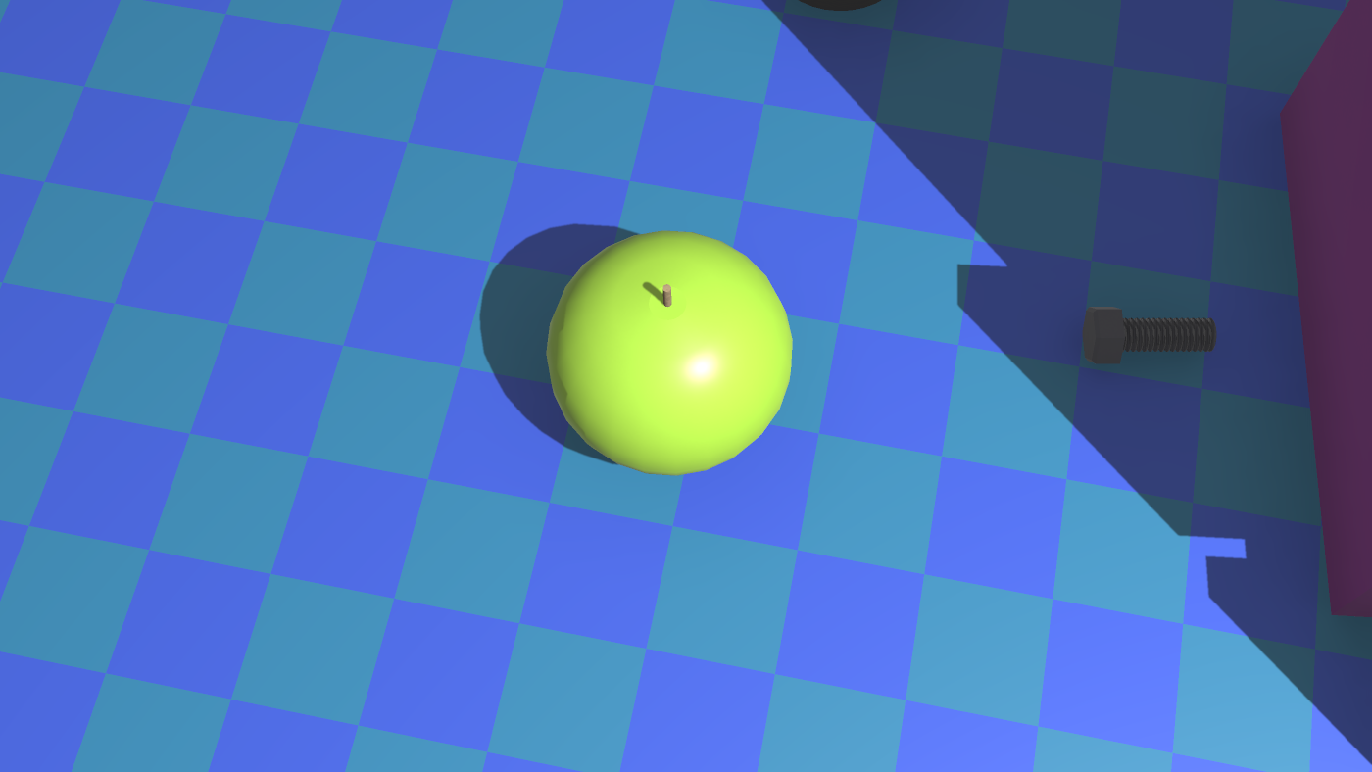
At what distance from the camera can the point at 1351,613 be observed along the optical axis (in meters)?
0.505

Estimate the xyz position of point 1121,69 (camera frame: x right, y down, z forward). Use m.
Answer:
(0.165, -0.120, 0.591)

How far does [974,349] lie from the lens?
546 millimetres

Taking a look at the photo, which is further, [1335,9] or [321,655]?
[1335,9]

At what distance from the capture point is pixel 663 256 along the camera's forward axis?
1.583 ft

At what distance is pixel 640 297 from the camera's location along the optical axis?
1.557ft

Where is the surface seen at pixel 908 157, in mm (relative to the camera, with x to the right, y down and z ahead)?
(82, -84, 577)

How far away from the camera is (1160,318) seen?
53.6cm

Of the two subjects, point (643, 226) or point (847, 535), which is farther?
point (643, 226)

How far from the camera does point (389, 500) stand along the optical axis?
1.727 feet

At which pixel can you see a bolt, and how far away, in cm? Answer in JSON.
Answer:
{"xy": [1142, 334], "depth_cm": 53.3}

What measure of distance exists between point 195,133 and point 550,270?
14.7 centimetres

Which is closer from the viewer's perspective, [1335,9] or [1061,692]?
[1061,692]

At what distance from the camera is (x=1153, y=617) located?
1.668 ft

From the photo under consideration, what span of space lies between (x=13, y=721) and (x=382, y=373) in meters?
0.162

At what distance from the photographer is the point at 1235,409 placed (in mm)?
537

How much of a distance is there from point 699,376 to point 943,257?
13.4 cm

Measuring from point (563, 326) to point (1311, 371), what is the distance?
0.848 feet
